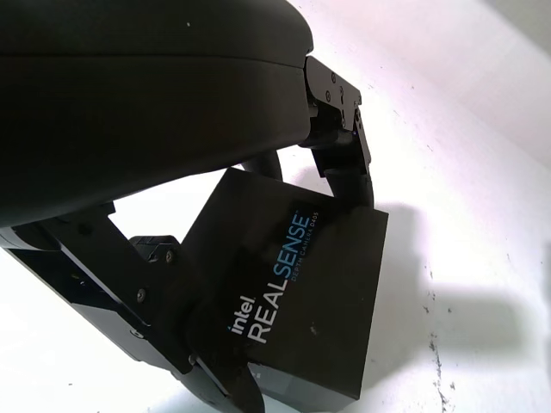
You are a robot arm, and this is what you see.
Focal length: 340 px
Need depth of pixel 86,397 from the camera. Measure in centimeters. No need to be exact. 15
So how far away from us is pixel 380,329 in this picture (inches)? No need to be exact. 10
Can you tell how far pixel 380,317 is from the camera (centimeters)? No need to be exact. 27
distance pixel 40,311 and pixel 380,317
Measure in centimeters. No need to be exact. 23
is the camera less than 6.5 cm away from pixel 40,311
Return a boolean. False
